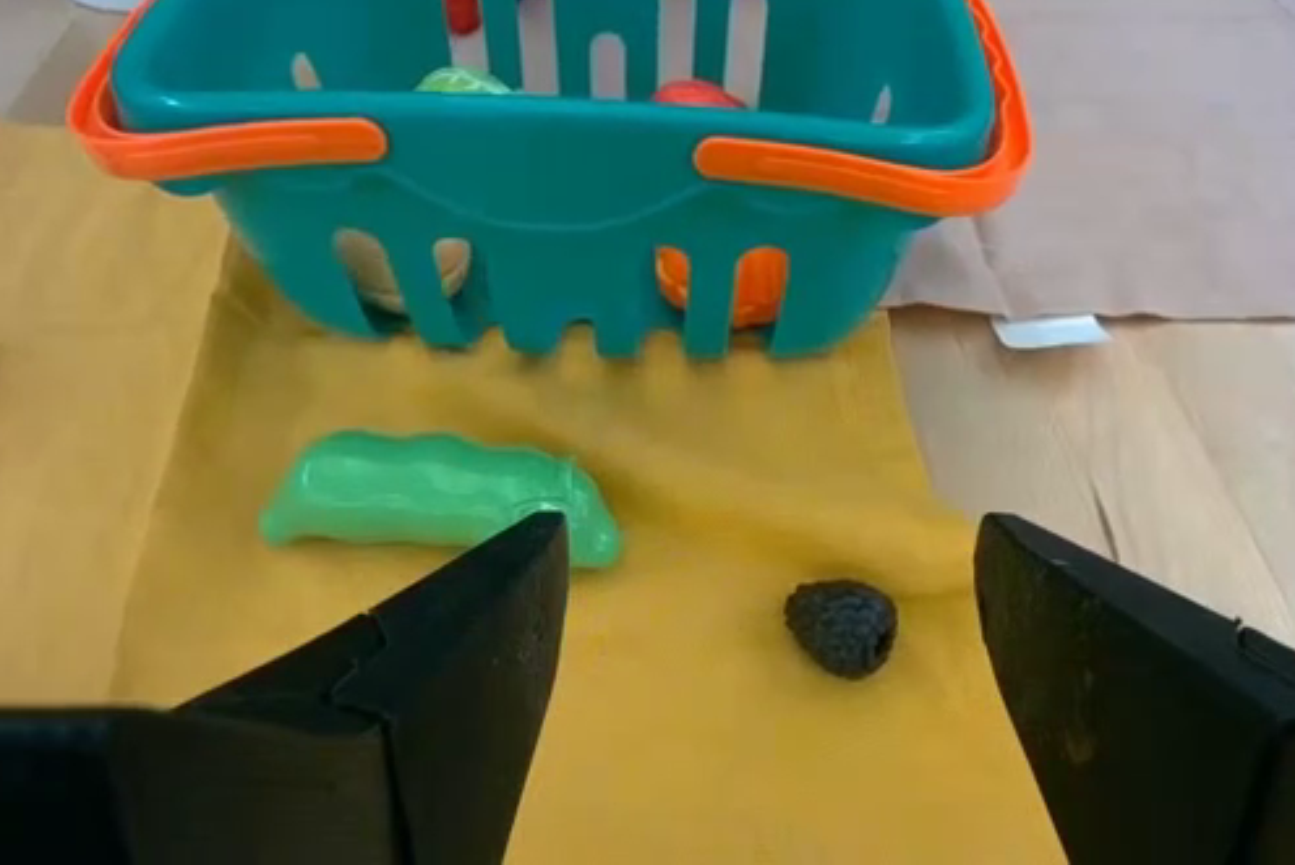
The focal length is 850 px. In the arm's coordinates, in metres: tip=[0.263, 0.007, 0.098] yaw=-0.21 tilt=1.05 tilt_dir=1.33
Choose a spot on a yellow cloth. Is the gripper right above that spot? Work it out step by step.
Yellow cloth: pixel (724, 759)
Spot straight below the gripper: (729, 794)
Gap right in the image ≈ -0.001 m
Gap up in the image ≈ 0.008 m
Image right, in the arm's axes = (cos(yaw), sin(yaw)) = (cos(-0.21), sin(-0.21)) = (0.978, -0.208)
Image up, in the arm's axes = (-sin(yaw), cos(yaw)) = (0.208, 0.978)
Move = gap right × image right + gap up × image up = -0.001 × (0.978, -0.208) + 0.008 × (0.208, 0.978) = (0.001, 0.008) m
Goal = tip + move = (0.263, 0.007) + (0.001, 0.008) = (0.264, 0.015) m
Length of the move = √(0.001² + 0.008²) = 0.008 m
Lined up (within 0.02 m)? 0.008 < 0.02, so yes
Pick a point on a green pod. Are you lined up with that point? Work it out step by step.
Green pod: pixel (426, 487)
Spot straight below the gripper: (729, 794)
Gap right in the image ≈ -0.075 m
Gap up in the image ≈ 0.065 m
Image right, in the arm's axes = (cos(yaw), sin(yaw)) = (cos(-0.21), sin(-0.21)) = (0.978, -0.208)
Image up, in the arm's axes = (-sin(yaw), cos(yaw)) = (0.208, 0.978)
Move = gap right × image right + gap up × image up = -0.075 × (0.978, -0.208) + 0.065 × (0.208, 0.978) = (-0.060, 0.079) m
Goal = tip + move = (0.263, 0.007) + (-0.060, 0.079) = (0.203, 0.086) m
Length of the move = √((-0.060)² + 0.079²) = 0.099 m
Lined up (within 0.02 m)? 0.099 ≥ 0.02, so no
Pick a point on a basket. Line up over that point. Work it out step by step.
Basket: pixel (578, 184)
Spot straight below the gripper: (729, 794)
Gap right in the image ≈ -0.036 m
Gap up in the image ≈ 0.102 m
Image right, in the arm's axes = (cos(yaw), sin(yaw)) = (cos(-0.21), sin(-0.21)) = (0.978, -0.208)
Image up, in the arm's axes = (-sin(yaw), cos(yaw)) = (0.208, 0.978)
Move = gap right × image right + gap up × image up = -0.036 × (0.978, -0.208) + 0.102 × (0.208, 0.978) = (-0.014, 0.107) m
Goal = tip + move = (0.263, 0.007) + (-0.014, 0.107) = (0.249, 0.114) m
Length of the move = √((-0.014)² + 0.107²) = 0.108 m
Lined up before moving (within 0.02 m)? 0.108 ≥ 0.02, so no
